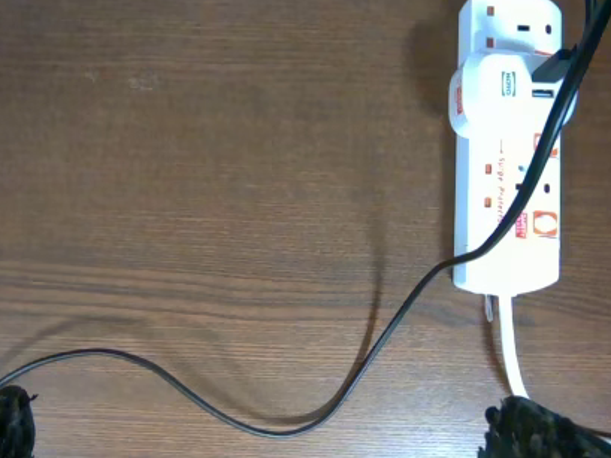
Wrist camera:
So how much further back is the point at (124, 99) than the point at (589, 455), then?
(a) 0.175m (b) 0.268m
b

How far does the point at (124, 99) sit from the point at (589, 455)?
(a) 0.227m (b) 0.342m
b

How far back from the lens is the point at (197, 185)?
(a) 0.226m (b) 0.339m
b

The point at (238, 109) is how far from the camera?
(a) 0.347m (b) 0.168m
a

